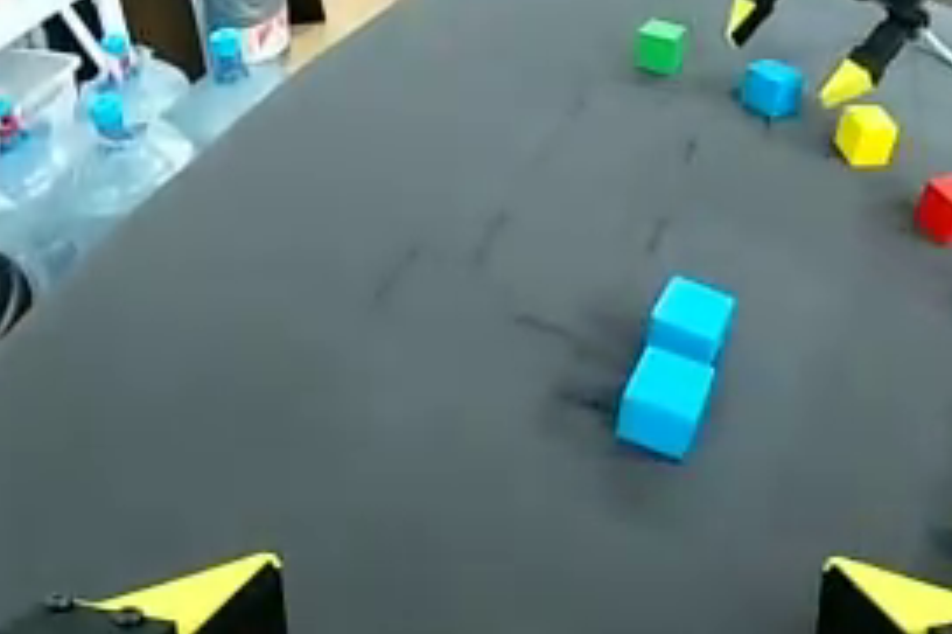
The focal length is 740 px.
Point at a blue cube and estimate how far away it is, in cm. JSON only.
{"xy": [666, 397], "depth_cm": 28.4}
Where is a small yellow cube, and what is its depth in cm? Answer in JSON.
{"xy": [869, 127], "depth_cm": 44.3}
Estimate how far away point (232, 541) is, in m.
0.260
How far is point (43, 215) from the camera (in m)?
1.049
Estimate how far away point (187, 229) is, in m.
0.391
